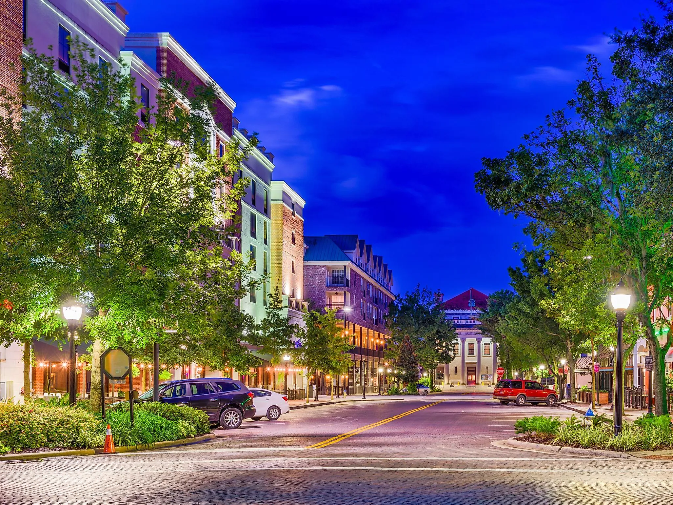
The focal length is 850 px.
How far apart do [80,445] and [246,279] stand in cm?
3395

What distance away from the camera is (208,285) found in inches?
1040

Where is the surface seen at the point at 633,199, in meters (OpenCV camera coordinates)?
(7.37, -1.32, 21.02)

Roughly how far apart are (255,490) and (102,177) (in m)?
12.2

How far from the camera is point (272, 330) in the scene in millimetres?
55339

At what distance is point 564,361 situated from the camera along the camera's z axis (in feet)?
214

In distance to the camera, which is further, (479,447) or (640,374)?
(640,374)

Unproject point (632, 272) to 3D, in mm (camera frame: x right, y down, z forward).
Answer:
(9593, 665, 27438)

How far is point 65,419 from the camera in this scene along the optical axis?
2057 centimetres

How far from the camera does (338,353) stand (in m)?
61.9

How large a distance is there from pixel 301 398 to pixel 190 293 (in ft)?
134

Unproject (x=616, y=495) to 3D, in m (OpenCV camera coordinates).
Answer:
(4.11, 3.58, 12.43)

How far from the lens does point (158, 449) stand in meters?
21.5

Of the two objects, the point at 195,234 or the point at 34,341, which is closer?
the point at 195,234

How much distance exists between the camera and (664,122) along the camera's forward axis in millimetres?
15990

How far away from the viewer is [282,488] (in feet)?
43.5

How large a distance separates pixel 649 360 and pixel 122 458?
58.8 feet

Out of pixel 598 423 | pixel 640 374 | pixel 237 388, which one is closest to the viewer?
pixel 598 423

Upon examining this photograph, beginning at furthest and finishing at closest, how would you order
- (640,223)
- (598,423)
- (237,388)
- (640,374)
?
(640,374)
(237,388)
(640,223)
(598,423)

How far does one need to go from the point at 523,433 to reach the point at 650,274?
7.47m

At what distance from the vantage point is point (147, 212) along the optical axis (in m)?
23.2

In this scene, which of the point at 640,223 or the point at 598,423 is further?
the point at 640,223

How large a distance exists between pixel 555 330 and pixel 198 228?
41811mm
